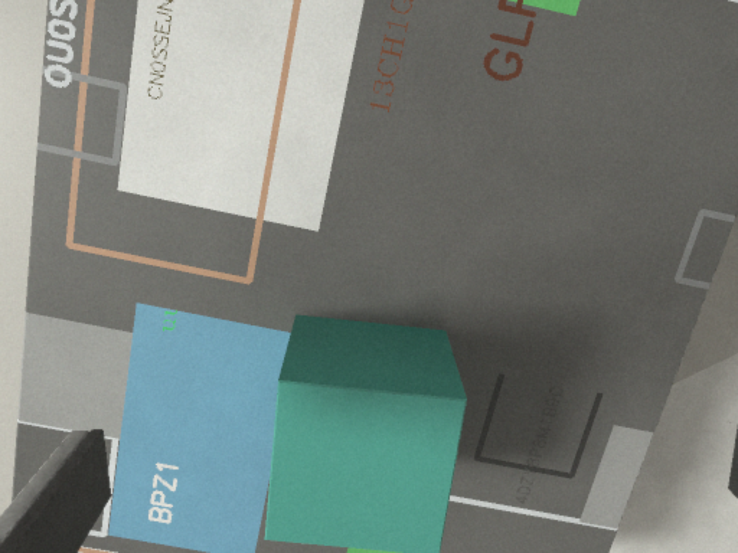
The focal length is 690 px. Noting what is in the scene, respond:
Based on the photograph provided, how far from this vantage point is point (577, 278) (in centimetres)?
19.2

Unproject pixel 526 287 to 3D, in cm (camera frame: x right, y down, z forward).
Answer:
(4.4, 0.3, 19.3)

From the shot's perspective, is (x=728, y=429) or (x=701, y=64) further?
(x=728, y=429)

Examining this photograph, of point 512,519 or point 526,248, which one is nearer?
point 526,248

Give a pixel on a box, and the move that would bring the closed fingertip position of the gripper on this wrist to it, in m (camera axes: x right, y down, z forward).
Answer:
(379, 210), offset (-0.006, -0.050, 0.065)

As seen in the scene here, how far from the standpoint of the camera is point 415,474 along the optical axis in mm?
161

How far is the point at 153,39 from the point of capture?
17.3 cm

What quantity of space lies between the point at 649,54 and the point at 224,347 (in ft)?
0.452

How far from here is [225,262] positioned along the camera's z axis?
19.0cm

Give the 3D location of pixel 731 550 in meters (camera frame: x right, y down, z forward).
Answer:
(0.158, 0.119, 0.301)

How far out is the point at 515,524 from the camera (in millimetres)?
216

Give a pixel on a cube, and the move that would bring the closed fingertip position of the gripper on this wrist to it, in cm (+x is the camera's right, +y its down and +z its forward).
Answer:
(365, 437), offset (-1.0, 0.5, 3.7)

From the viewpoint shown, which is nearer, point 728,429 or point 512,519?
point 512,519

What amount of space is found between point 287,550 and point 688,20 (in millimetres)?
189

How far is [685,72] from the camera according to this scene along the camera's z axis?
0.176m

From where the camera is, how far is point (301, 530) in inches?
6.52

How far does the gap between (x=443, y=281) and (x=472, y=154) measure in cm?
3.6

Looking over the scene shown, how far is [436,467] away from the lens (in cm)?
16.1

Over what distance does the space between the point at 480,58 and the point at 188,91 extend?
75 mm
